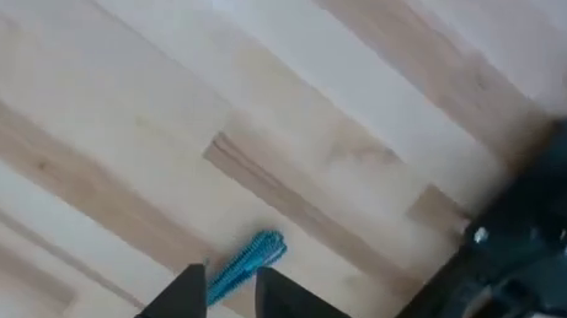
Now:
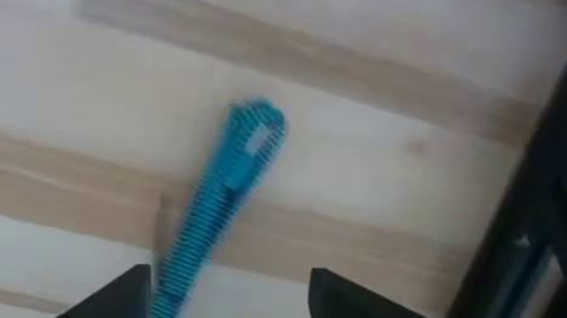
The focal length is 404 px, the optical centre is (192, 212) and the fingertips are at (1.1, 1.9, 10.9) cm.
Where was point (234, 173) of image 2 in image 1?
[249, 263]
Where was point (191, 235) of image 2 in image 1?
[216, 285]
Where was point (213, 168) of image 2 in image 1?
[239, 255]
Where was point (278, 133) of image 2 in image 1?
[281, 253]
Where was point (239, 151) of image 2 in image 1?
[256, 252]
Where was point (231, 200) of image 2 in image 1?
[244, 276]
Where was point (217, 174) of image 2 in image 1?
[241, 261]
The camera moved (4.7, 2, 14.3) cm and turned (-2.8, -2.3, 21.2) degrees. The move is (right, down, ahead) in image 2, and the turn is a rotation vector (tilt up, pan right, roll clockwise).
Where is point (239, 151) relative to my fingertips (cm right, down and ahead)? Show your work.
In image 1: (256, 252)
Lens distortion: small
Without the rotation = (256, 252) rotated by (2.8, 2.3, -21.2) degrees = (279, 204)
Disparity in y = 204 - 151 = 53 px
Pixels from centre = 204 - 212 = -8 px
Depth = (focal length * move down - pixels from centre * move ahead) / disparity = (404 * 2 - (-8) * 14.3) / 53 = (808 - (-114.4)) / 53 = 922.4 / 53 = 17.4 cm
Right of the camera = (x - centre x) * depth / focal length = (239 - 192) * 17.4 / 404 = 2.0 cm
Down from the camera = (y - centre y) * depth / focal length = (151 - 212) * 17.4 / 404 = -2.6 cm
From the fingertips = (right, down, depth) - fingertips = (2.0, -2.6, 17.4) - (1.1, 1.9, 10.9) = (0.9, -4.5, 6.5) cm
Between the fingers? no
